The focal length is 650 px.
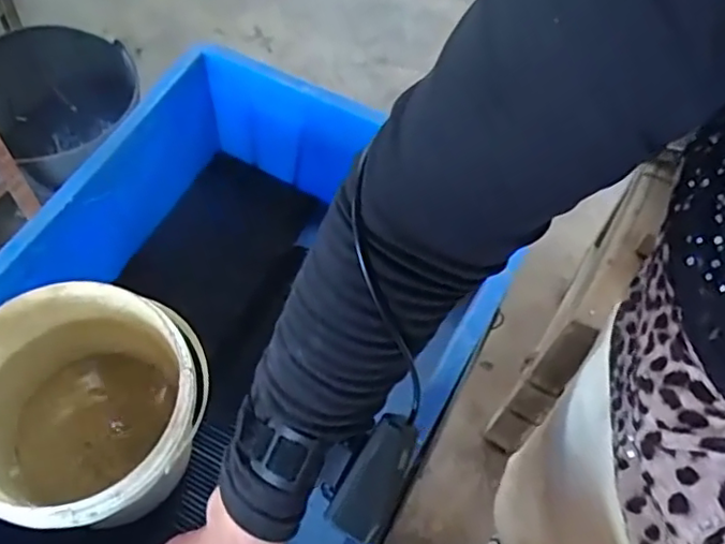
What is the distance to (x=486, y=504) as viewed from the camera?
1.177m

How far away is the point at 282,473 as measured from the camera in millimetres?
356

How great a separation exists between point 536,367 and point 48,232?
2.364 feet

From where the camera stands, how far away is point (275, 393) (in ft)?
1.154

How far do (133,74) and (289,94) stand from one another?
3.089 feet

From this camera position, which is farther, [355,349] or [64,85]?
[64,85]

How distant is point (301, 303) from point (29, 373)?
11.51 inches

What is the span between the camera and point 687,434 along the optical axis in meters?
0.206

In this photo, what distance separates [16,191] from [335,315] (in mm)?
1011

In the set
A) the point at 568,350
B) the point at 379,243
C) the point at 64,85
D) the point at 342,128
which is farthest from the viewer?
the point at 64,85

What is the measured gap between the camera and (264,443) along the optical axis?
0.358 meters

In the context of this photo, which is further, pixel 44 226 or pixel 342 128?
pixel 342 128

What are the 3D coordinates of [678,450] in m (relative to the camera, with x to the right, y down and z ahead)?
(0.095, 0.054, 0.209)

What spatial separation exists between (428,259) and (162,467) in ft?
0.731

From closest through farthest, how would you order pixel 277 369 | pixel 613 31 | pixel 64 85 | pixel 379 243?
pixel 613 31 → pixel 379 243 → pixel 277 369 → pixel 64 85

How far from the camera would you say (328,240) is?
327mm

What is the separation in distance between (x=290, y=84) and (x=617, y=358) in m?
0.362

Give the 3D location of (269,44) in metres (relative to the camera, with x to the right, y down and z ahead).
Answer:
(-0.255, -0.619, 1.732)

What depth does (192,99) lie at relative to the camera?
0.606 meters

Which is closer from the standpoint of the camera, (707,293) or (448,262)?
(707,293)

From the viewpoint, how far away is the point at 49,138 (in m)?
1.373

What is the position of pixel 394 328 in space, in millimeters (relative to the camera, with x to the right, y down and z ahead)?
(15, 29, 338)

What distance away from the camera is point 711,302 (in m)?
0.212
